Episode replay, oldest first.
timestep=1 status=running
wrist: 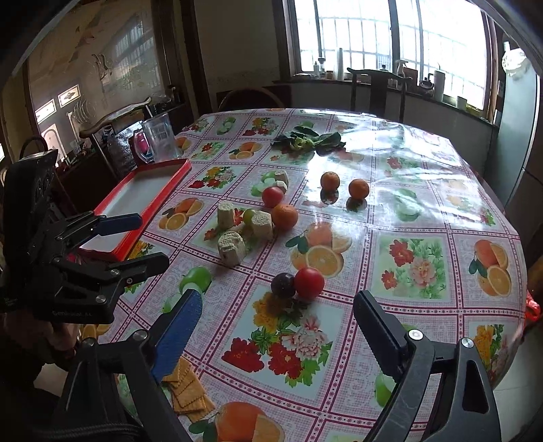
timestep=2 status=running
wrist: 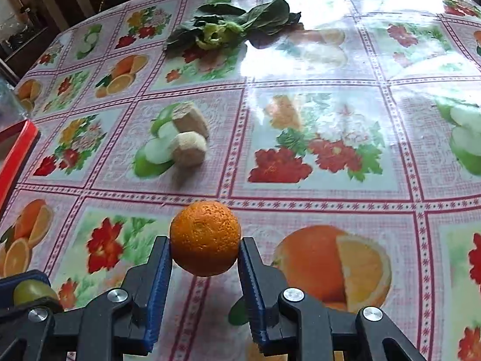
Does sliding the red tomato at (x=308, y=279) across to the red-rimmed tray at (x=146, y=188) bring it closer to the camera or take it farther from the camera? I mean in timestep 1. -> farther
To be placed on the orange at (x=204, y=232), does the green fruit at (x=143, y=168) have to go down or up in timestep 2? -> down
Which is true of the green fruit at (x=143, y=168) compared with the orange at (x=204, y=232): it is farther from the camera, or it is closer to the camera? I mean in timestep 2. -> farther
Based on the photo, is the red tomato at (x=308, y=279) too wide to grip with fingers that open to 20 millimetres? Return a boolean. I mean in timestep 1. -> true
